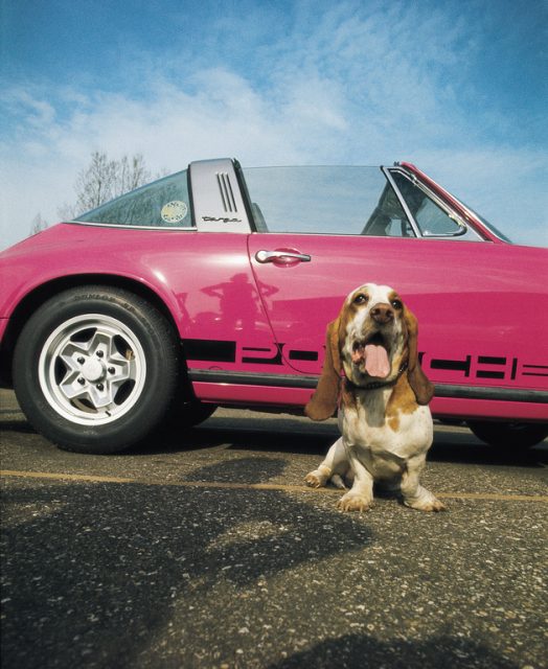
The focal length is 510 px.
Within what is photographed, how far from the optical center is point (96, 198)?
19234 mm

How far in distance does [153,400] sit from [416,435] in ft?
4.51

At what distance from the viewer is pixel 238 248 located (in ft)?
9.04

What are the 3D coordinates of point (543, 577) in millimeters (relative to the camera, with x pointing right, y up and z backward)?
(734, -663, -1401)

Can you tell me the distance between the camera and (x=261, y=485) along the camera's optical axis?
7.39 feet

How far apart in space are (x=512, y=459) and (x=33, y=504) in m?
3.00

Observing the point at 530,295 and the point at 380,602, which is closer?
the point at 380,602

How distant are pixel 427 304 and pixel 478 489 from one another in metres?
0.92

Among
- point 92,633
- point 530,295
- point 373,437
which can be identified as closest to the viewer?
point 92,633

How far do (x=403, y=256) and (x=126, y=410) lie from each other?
1664mm

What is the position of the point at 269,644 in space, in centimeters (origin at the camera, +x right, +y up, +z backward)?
(-1, -61, -101)

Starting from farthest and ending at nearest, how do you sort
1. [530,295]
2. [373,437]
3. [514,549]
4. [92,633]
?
[530,295]
[373,437]
[514,549]
[92,633]

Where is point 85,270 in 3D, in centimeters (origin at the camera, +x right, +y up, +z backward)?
(-101, 34, -275)

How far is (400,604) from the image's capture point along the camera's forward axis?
3.91ft

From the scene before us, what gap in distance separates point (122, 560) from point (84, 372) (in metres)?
1.54

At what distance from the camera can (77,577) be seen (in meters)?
1.26

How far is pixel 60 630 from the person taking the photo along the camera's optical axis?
1024 mm

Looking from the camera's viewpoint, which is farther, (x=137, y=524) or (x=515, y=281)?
(x=515, y=281)

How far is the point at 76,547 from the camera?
4.73ft

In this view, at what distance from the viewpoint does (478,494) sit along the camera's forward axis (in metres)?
2.30

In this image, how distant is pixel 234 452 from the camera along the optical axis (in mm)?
3088

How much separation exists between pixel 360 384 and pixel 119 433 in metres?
1.36

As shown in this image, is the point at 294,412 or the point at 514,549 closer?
the point at 514,549
